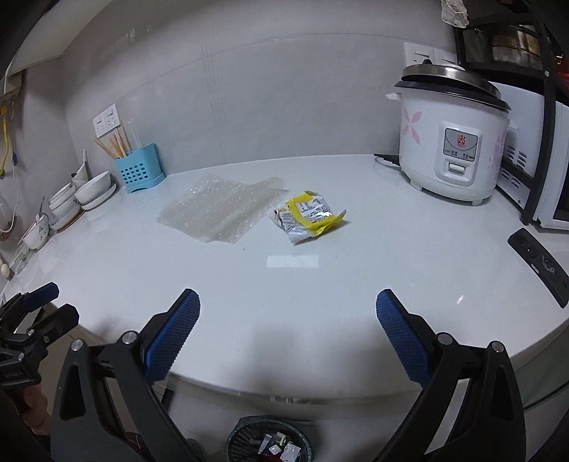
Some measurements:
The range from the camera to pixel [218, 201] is 41 centimeters.
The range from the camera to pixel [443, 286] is 20 centimeters.
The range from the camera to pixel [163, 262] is 29 centimeters.
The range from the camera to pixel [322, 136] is 53 centimeters.
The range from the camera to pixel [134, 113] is 51 centimeters.
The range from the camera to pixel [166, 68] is 43 centimeters.
